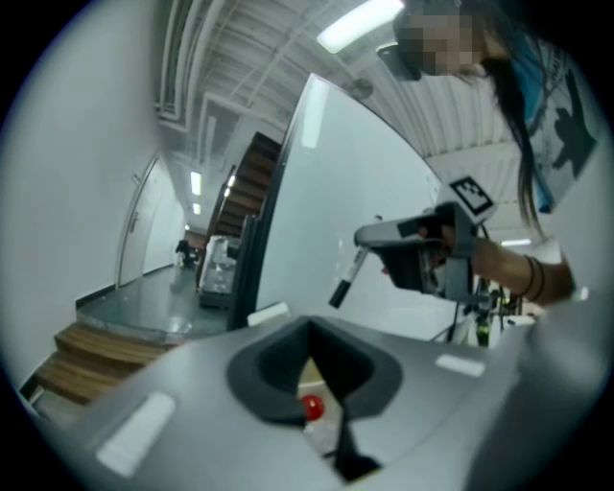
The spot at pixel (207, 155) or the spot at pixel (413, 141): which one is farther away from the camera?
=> The spot at pixel (207, 155).
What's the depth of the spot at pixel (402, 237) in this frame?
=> 14.0 centimetres.
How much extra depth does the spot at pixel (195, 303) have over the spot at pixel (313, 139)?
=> 149.4 centimetres.
